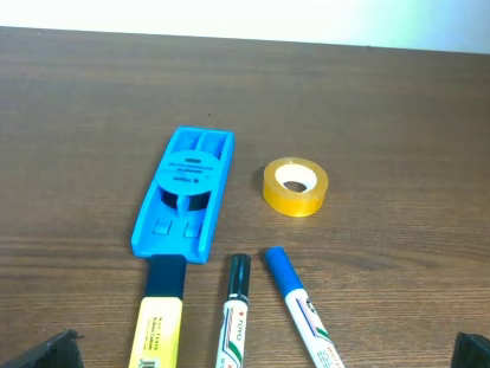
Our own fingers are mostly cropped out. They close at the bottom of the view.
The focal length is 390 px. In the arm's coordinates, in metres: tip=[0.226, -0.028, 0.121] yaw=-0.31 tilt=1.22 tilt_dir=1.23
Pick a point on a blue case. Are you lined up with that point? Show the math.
Blue case: at (175, 224)
Where the gripper would land if lowered straight down: below the picture
Error right in the picture ≈ -0.061 m
Error up in the picture ≈ 0.154 m
Picture right, in the arm's axes = (cos(yaw), sin(yaw)) = (cos(-0.31), sin(-0.31)) = (0.952, -0.305)
Picture up, in the arm's axes = (-sin(yaw), cos(yaw)) = (0.305, 0.952)
Move = error right × picture right + error up × picture up = -0.061 × (0.952, -0.305) + 0.154 × (0.305, 0.952) = (-0.011, 0.165) m
Goal = tip + move = (0.226, -0.028) + (-0.011, 0.165) = (0.215, 0.137) m
Distance to move = √((-0.011)² + 0.165²) = 0.165 m
Lined up (within 0.02 m)? 0.165 ≥ 0.02, so no
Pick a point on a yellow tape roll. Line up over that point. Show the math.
Yellow tape roll: at (300, 173)
Where the gripper would land if lowered straight down: below the picture
Error right in the picture ≈ 0.035 m
Error up in the picture ≈ 0.219 m
Picture right, in the arm's axes = (cos(yaw), sin(yaw)) = (cos(-0.31), sin(-0.31)) = (0.952, -0.305)
Picture up, in the arm's axes = (-sin(yaw), cos(yaw)) = (0.305, 0.952)
Move = error right × picture right + error up × picture up = 0.035 × (0.952, -0.305) + 0.219 × (0.305, 0.952) = (0.100, 0.198) m
Goal = tip + move = (0.226, -0.028) + (0.100, 0.198) = (0.326, 0.170) m
Distance to move = √(0.100² + 0.198²) = 0.222 m
Already lined up (within 0.02 m)? 0.222 ≥ 0.02, so no
